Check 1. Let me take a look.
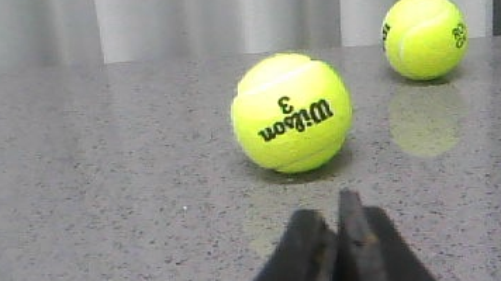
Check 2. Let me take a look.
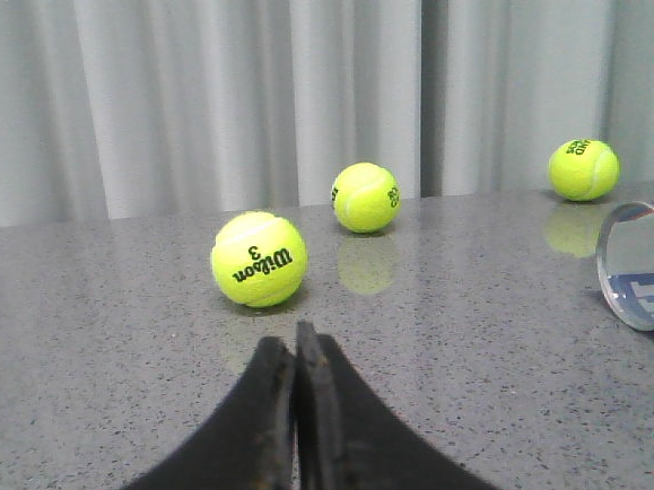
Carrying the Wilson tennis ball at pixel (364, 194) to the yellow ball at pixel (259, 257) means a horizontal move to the left in the frame.
